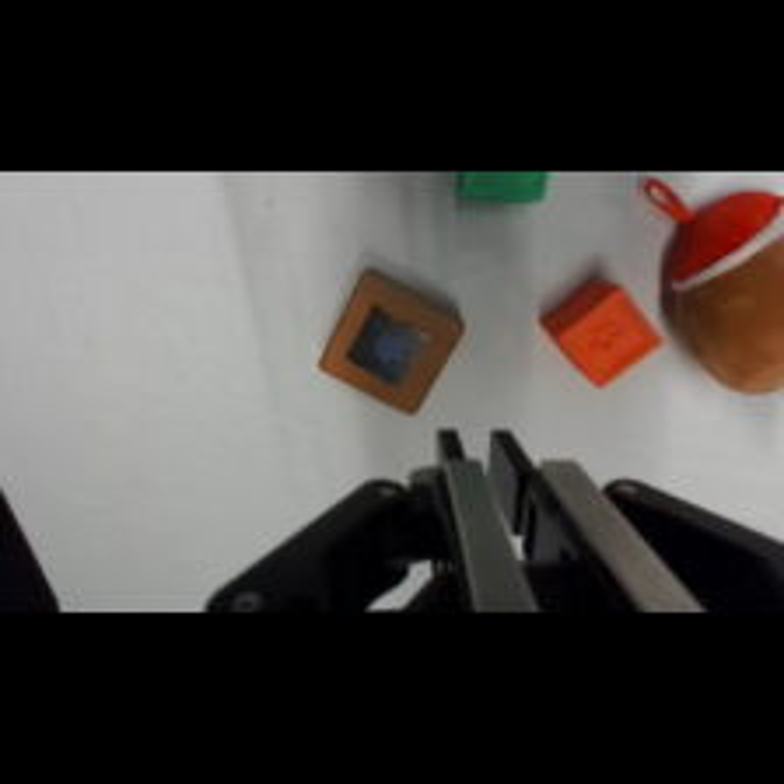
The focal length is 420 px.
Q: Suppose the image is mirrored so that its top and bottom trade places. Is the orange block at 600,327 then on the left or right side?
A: right
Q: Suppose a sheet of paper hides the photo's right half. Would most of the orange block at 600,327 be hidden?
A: yes
